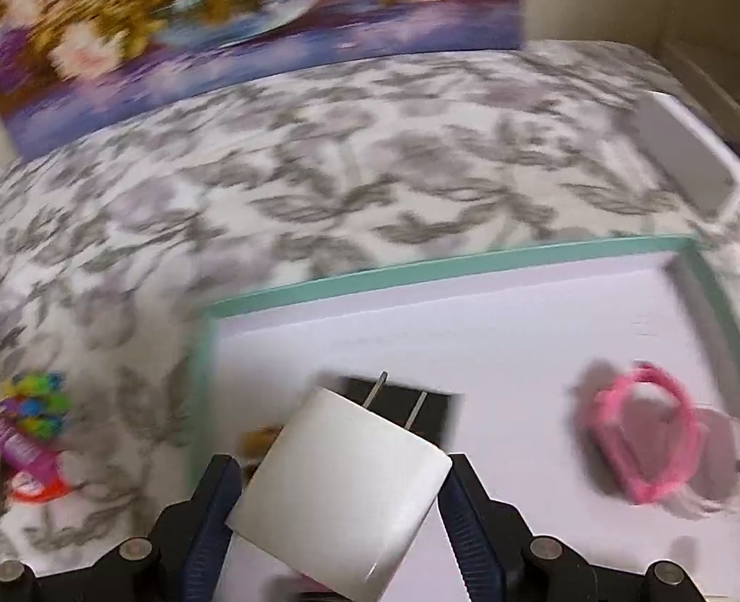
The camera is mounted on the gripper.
Prompt: What's the distance from my viewpoint to the white charger located at (344, 497) in inches? Leave out the unit.
Response: 3.6

Prompt: Depth reading at the green-edged tray located at (450, 268) in inches? Leave out the unit.
Response: 8.6

Prompt: Estimate how far from the lens point (388, 369) is. In inches, please. Leave out the unit.
Response: 8.5

Prompt: How far from the camera would you say point (589, 300) is in inches? Leave out the unit.
Response: 8.9

Prompt: Estimate depth: point (690, 309). In inches, please. Leave out the unit.
Response: 8.6

Prompt: Can you see whether point (577, 225) or point (232, 53) is farther from the camera?
Response: point (232, 53)

